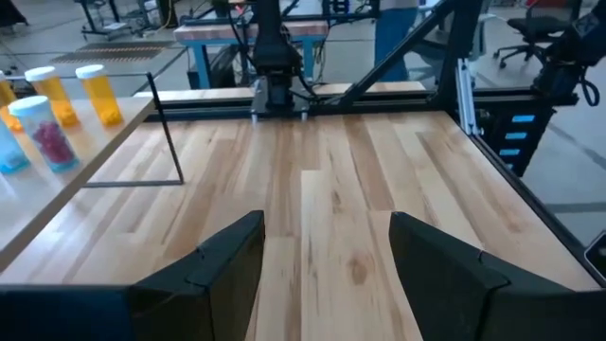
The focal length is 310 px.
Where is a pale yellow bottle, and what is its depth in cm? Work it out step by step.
Location: (91, 74)
Edge pixels: (88, 66), (112, 124)
Size in the image = √((112 − 88)² + (124 − 66)²) = 63 px
Physical size ≈ 6.4 cm
Distance from the camera = focal length × physical size ÷ size in the image = 310 × 6.4 ÷ 63 = 31.5 cm
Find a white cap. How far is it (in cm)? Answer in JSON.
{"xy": [36, 75], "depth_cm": 31.5}
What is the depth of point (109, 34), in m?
4.529
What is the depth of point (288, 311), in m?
0.315
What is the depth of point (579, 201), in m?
1.636
